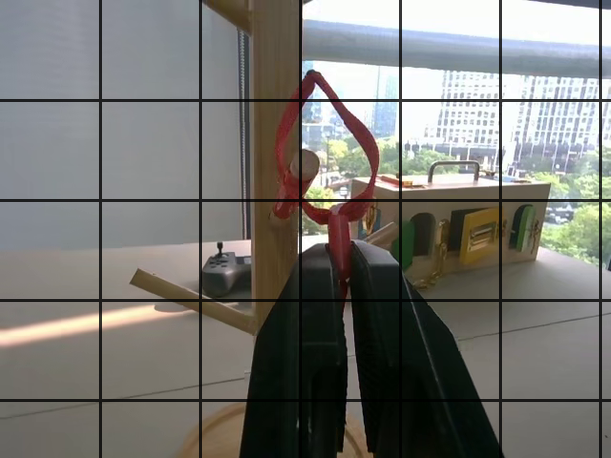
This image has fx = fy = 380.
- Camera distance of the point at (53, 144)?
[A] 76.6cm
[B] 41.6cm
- A
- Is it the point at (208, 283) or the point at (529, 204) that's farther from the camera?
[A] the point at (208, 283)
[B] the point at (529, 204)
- B
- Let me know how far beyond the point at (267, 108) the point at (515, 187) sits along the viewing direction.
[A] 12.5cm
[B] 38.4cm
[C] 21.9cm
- B
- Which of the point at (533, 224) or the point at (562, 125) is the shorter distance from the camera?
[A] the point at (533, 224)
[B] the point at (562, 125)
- A
